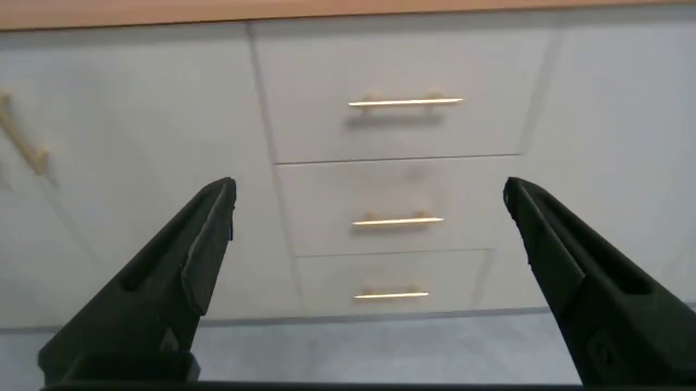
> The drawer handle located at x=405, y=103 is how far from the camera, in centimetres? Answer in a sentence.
The range from the camera to the drawer handle located at x=405, y=103 is 50.3 cm.
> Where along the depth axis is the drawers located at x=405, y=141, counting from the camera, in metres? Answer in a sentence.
The drawers located at x=405, y=141 lies at roughly 0.570 m from the camera.
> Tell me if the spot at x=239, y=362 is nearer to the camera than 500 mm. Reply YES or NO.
NO
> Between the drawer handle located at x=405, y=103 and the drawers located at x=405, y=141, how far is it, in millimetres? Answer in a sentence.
Going straight from the drawers located at x=405, y=141 to the drawer handle located at x=405, y=103 covers 81 mm.
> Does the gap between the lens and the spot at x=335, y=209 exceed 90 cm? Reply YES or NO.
NO
